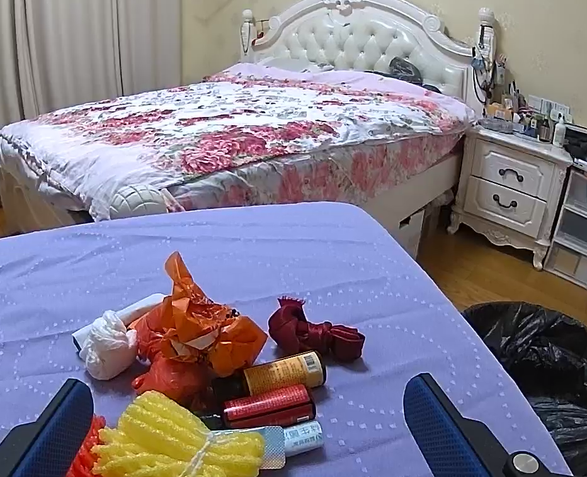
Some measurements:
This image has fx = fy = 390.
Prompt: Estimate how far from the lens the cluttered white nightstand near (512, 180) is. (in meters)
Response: 1.578 m

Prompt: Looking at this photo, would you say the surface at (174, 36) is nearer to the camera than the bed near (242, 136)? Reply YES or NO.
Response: NO

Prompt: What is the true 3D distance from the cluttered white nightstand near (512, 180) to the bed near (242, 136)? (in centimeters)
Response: 135.3 cm

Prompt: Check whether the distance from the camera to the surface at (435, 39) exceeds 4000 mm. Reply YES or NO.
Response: NO

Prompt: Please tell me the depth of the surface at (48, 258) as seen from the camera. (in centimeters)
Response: 38.0 cm

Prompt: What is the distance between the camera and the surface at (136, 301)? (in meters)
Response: 0.317 m

